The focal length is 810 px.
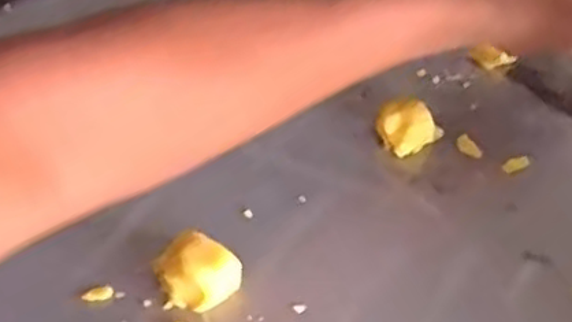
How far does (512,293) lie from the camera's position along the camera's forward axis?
405 millimetres

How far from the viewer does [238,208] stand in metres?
0.428

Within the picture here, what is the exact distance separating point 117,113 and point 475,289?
206 mm

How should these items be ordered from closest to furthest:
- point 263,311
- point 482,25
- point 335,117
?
point 263,311
point 482,25
point 335,117

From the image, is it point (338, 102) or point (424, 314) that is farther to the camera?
point (338, 102)

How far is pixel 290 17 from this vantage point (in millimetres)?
351

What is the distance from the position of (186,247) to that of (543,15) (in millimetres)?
228

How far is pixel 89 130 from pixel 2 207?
41 millimetres

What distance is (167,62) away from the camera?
0.309m

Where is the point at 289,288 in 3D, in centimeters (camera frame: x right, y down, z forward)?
(0.2, 6.2, 39.6)

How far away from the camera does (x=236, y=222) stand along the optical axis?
42.3 centimetres

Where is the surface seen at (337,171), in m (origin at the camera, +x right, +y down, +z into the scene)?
(0.028, 0.006, 0.451)

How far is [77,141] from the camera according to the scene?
0.281 m

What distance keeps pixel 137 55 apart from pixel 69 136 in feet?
0.139

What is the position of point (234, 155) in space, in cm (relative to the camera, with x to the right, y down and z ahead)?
(-2.8, -0.3, 44.3)

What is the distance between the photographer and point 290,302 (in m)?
0.391

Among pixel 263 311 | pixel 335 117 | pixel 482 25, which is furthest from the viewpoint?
pixel 335 117

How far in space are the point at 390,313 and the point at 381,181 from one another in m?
0.087

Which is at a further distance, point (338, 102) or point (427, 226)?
point (338, 102)

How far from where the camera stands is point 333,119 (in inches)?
18.53

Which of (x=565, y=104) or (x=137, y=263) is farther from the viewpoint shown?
(x=565, y=104)

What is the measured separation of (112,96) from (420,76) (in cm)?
26.2

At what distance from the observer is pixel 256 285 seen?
399 mm
